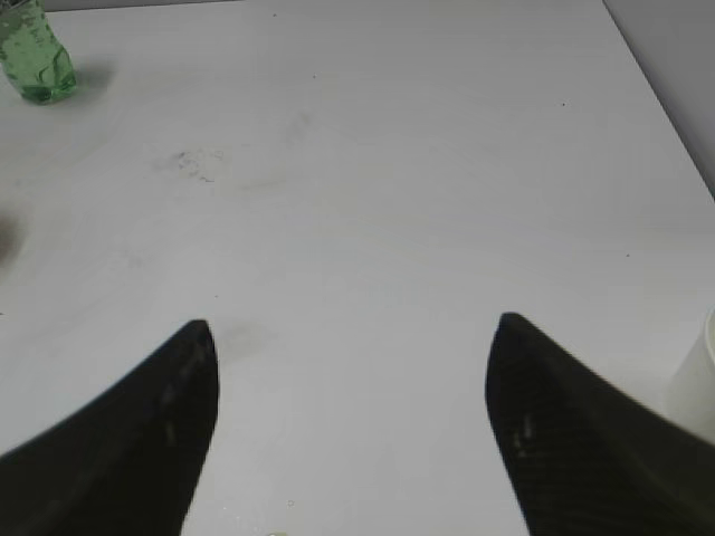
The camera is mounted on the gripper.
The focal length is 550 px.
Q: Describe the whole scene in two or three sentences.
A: A mostly empty white surface with a few smudges and specks fills the view, with two dark, blurry gripper fingers reaching in from the bottom corners. A translucent green object stands in the top left corner, and part of a white, rounded object shows at the right edge.
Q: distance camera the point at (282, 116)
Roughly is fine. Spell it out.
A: five hundred eleven millimetres
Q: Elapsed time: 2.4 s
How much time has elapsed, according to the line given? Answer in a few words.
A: 2.4 seconds
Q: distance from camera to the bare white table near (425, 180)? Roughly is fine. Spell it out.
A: four hundred fifty-seven millimetres
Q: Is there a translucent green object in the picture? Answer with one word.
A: Yes
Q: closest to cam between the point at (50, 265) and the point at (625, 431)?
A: the point at (625, 431)
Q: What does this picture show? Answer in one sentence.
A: It shows a robot gripper's view of a largely clear white surface with a few items partly visible around its edges.
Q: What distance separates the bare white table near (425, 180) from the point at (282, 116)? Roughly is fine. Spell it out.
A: one hundred fifty-three millimetres
